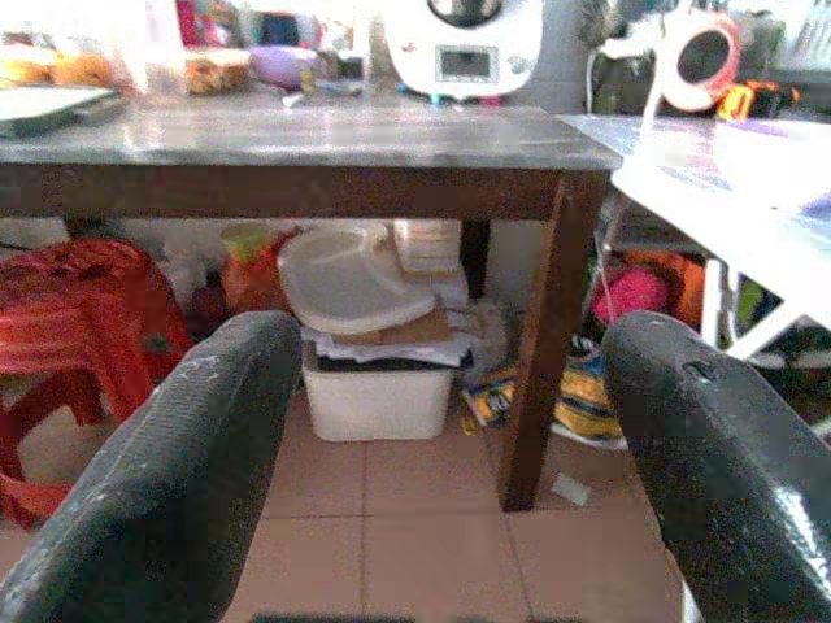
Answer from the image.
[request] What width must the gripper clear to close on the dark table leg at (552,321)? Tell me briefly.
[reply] The physical width of the dark table leg at (552,321) comes out to 0.071 m.
